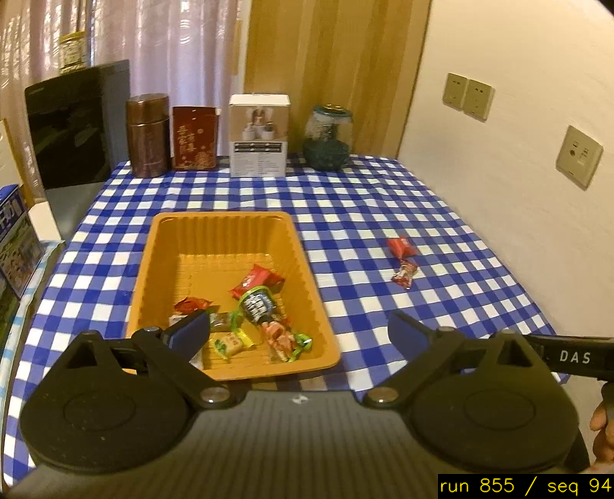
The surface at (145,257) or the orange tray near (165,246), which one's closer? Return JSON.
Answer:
{"value": "surface at (145,257)"}
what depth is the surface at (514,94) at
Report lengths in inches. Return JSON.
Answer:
{"value_in": 16.0}
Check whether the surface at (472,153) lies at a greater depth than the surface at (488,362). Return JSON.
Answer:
{"value": true}
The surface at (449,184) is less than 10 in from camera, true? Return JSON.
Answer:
{"value": false}
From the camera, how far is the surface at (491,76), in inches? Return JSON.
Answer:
{"value_in": 17.8}
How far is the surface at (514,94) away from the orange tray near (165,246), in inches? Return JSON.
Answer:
{"value_in": 28.3}
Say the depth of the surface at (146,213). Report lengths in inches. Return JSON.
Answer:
{"value_in": 19.7}
